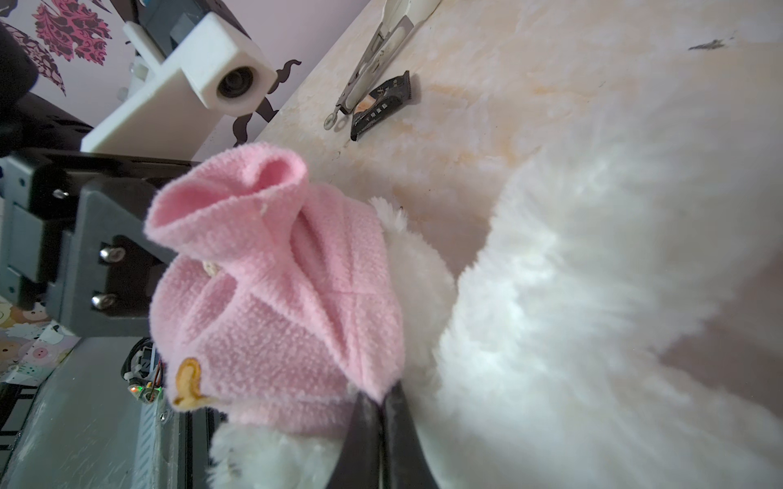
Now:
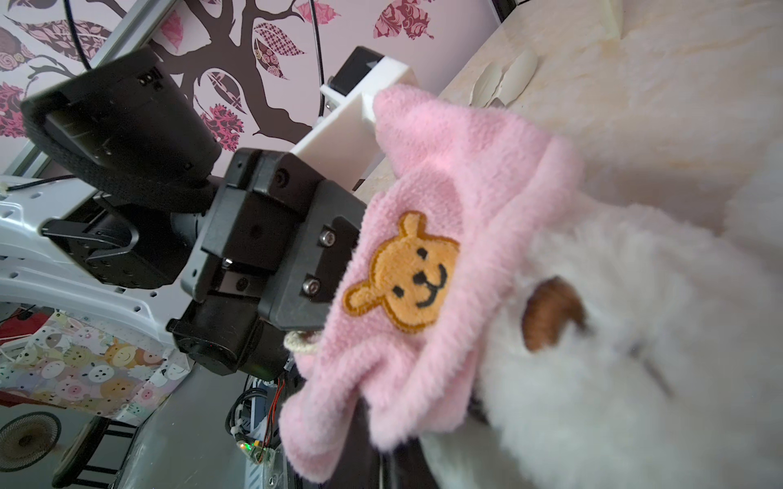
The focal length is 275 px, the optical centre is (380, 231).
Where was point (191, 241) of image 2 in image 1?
out of view
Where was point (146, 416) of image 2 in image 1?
[45, 375]
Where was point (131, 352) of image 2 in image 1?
[5, 310]
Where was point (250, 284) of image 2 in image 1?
moved
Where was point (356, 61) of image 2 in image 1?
moved
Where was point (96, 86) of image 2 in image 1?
moved
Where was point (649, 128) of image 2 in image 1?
[526, 53]
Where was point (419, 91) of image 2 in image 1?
moved
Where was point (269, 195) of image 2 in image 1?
moved
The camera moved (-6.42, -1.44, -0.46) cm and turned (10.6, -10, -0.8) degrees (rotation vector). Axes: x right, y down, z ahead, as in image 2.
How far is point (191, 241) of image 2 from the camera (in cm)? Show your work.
In image 1: out of view, so can't triangulate
Depth ~ 17.3 cm
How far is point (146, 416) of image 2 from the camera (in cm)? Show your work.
In image 1: (45, 375)
Lens distortion: small, but non-square pixels can throw off triangulation
Depth ~ 65.2 cm
